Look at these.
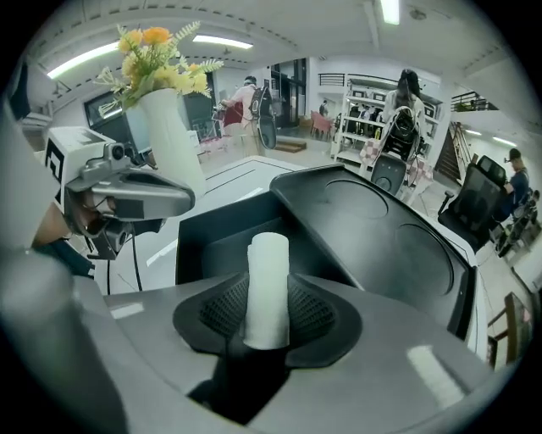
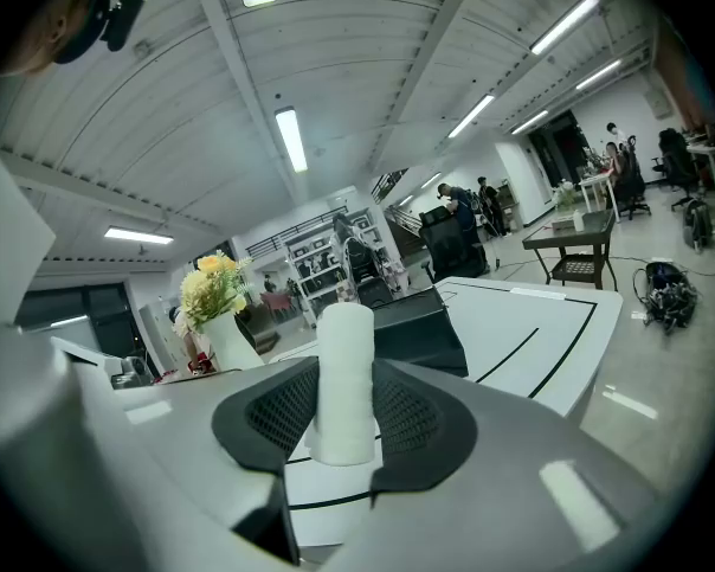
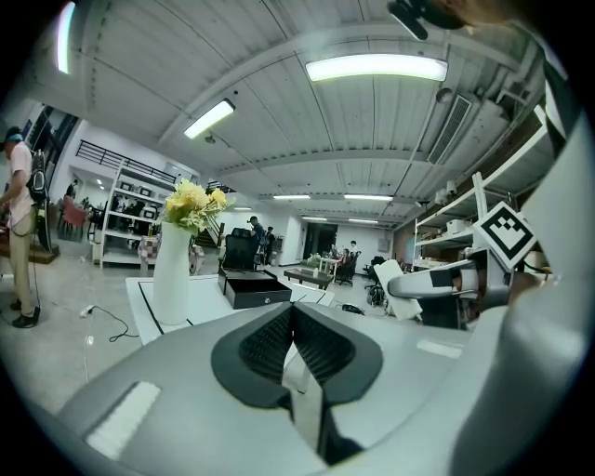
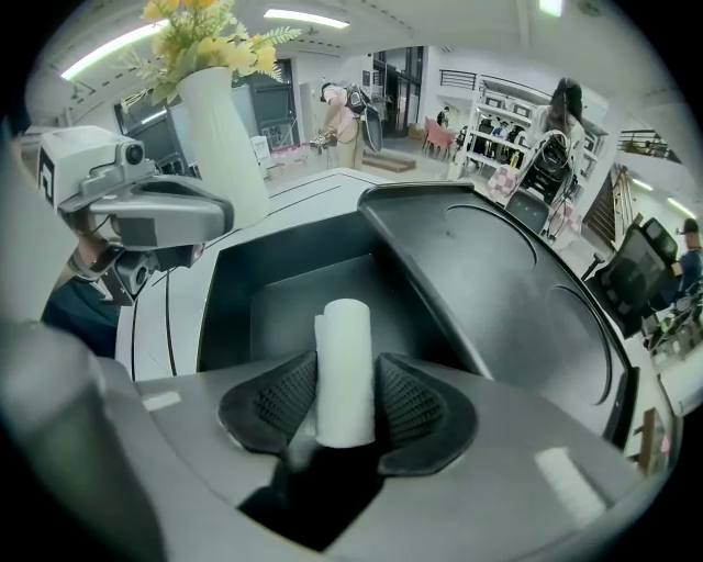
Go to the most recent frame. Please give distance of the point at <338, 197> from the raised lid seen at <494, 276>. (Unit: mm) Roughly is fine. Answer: 296 mm.
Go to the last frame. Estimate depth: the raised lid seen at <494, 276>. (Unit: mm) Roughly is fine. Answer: 80 mm.
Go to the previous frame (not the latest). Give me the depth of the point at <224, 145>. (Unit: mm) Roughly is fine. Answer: 2619 mm.
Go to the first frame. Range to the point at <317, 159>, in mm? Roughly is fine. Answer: 2834 mm.
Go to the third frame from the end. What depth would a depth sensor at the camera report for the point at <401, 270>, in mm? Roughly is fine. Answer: 2091 mm.
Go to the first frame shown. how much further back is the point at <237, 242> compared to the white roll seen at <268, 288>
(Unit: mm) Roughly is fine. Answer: 96 mm.
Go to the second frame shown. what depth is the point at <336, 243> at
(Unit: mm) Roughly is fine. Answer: 1781 mm.
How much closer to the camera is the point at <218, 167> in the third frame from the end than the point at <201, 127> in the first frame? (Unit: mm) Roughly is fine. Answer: 1517 mm.
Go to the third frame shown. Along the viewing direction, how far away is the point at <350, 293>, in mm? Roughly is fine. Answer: 3472 mm.
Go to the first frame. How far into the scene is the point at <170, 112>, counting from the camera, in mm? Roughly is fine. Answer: 165 mm.
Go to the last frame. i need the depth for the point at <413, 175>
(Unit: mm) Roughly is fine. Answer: 2861 mm.
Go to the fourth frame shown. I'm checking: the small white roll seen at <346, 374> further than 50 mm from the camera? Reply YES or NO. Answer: YES.
